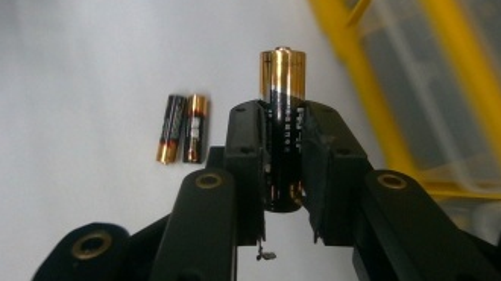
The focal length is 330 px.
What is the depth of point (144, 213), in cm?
23.5
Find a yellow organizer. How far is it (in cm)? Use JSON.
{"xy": [439, 2], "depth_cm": 13.7}
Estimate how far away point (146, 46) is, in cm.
26.1
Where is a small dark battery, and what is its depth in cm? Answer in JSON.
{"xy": [172, 129], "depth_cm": 23.5}
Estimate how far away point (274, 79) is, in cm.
10.8
